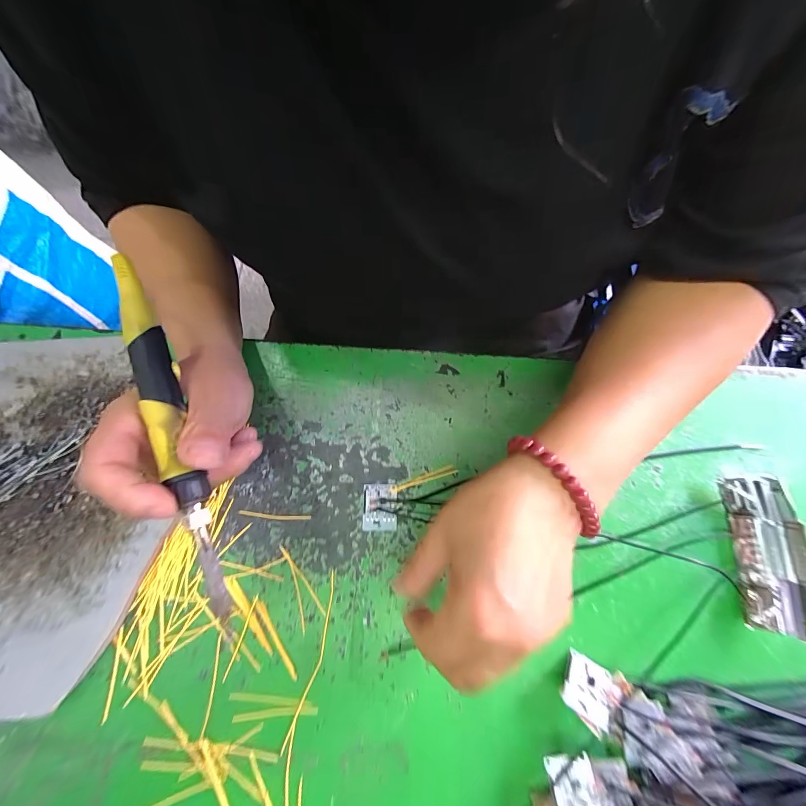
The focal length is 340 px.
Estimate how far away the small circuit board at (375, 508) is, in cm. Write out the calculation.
Edge pixels: (379, 483), (379, 532)
Real size ~ 3.6 cm
Apparent size = 532 - 483 = 49 px
Depth = focal length * real size / apparent size = 340 * 3.6 / 49 = 25.0 cm
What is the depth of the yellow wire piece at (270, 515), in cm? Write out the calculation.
Edge pixels: (238, 513), (310, 519)
Real size ~ 5.3 cm
Apparent size = sqrt((310 - 238)**2 + (519 - 513)**2) = 72 px
Depth = focal length * real size / apparent size = 340 * 5.3 / 72 = 25.0 cm
